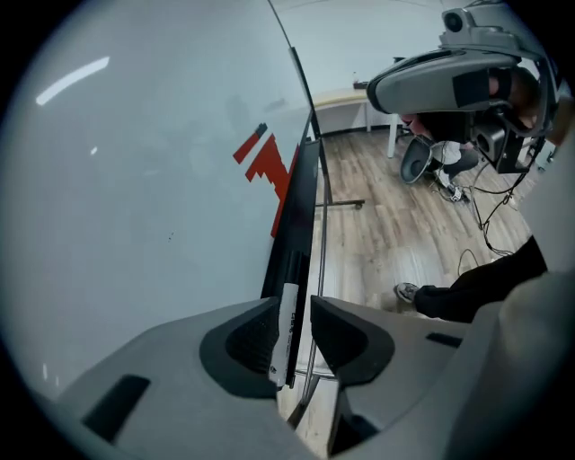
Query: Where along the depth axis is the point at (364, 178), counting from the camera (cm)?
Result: The camera is 123.2 cm from the point at (364, 178).
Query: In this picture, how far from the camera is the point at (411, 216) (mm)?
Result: 870 mm.
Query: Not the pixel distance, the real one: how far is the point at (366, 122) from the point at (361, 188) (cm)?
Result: Just about 135.8 cm.
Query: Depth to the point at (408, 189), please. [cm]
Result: 98.8 cm, roughly.
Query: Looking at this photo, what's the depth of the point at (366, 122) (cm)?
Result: Looks like 156.1 cm.
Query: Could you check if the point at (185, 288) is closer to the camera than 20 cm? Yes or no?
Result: Yes
